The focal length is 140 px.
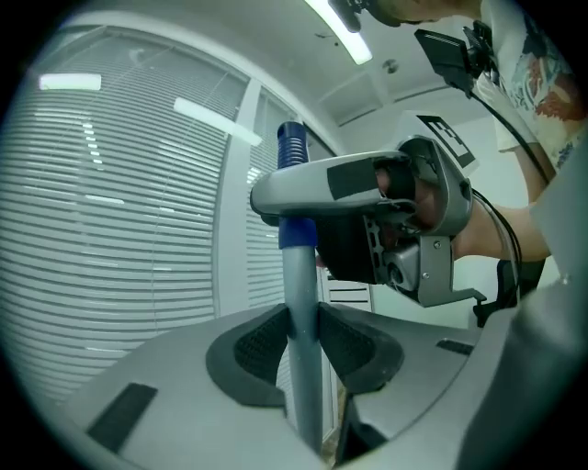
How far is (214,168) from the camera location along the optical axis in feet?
1.320

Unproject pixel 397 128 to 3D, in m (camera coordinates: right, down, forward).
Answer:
(1.618, -1.736, 1.621)

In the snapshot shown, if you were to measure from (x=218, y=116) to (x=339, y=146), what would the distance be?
1.658 meters

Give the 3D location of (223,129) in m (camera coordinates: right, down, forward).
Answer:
(-0.301, -0.428, 0.445)

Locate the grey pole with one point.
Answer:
(300,311)

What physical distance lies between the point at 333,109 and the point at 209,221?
2.899m

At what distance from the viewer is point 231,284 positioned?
0.353 meters

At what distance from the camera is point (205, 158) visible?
14.98 inches

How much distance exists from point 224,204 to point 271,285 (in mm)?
312

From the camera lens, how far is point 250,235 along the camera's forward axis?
447 millimetres

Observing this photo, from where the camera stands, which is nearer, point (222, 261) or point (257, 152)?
point (222, 261)

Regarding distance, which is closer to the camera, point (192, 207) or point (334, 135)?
point (192, 207)

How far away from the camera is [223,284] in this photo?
0.340m

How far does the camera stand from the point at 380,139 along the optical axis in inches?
71.42

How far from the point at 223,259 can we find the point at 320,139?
4.708 ft

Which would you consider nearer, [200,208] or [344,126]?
[200,208]

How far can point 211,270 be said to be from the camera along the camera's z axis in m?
0.339

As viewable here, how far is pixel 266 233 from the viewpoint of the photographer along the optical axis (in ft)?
1.644
